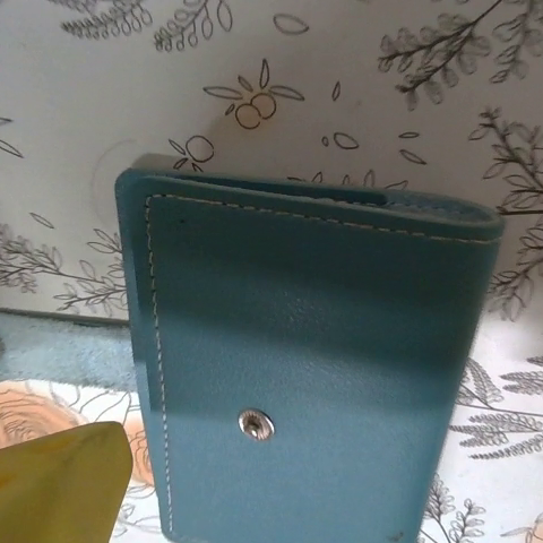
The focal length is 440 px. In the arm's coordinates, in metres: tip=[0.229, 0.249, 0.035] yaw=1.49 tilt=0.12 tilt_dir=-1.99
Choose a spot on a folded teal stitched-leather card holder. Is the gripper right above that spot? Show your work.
Folded teal stitched-leather card holder: at (308, 339)
Going straight down, the gripper lands at: (340, 430)
Error right in the image ~ -0.007 m
Error up in the image ~ 0.023 m
Image right, in the arm's axes = (cos(yaw), sin(yaw)) = (cos(1.49), sin(1.49)) = (0.081, 0.997)
Image up, in the arm's axes = (-sin(yaw), cos(yaw)) = (-0.997, 0.081)
Move = error right * image right + error up * image up = -0.007 * (0.081, 0.997) + 0.023 * (-0.997, 0.081) = (-0.023, -0.005) m
New position = tip + move = (0.229, 0.249) + (-0.023, -0.005) = (0.206, 0.244) m
Length of the move = sqrt((-0.023)**2 + (-0.005)**2) = 0.024 m
Lined up (within 0.02 m)? 0.024 >= 0.02, so no
